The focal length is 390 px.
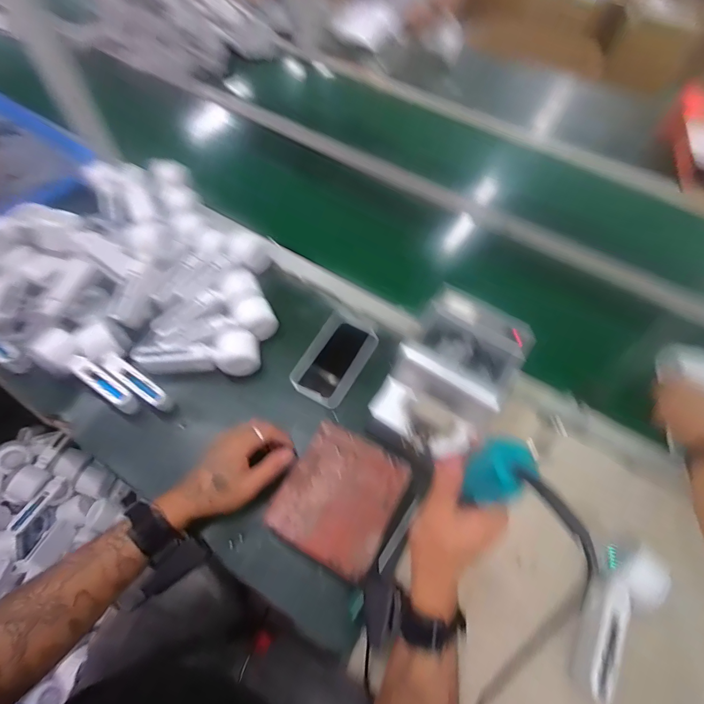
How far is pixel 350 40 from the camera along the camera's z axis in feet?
3.667

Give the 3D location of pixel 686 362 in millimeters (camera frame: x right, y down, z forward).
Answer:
(497, 16, 574)

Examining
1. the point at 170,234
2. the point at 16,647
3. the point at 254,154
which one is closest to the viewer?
the point at 16,647

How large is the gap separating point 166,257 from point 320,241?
86.2cm

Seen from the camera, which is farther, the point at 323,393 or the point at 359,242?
the point at 359,242

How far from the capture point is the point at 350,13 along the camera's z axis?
108.9cm

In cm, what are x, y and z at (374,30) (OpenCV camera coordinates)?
(6.7, -94.0, 112.9)

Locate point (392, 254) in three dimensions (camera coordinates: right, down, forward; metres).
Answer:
(0.162, -0.386, 1.524)

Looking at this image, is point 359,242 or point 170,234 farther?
point 359,242

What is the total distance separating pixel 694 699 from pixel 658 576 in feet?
0.377

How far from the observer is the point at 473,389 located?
42.5cm

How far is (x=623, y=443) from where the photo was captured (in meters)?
0.534

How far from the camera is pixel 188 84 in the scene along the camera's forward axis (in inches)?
39.58

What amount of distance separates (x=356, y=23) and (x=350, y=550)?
4.401ft

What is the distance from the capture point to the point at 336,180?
1.309 meters

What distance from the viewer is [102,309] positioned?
0.549 metres

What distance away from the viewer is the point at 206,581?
1.806ft

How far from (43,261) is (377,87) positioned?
97.1 centimetres

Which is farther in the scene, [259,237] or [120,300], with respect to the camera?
[259,237]

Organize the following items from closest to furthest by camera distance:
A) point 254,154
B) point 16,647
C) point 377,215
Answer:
1. point 16,647
2. point 254,154
3. point 377,215

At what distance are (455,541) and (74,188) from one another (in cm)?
80.8

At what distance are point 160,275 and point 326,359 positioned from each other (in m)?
0.283

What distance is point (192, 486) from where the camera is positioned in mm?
436
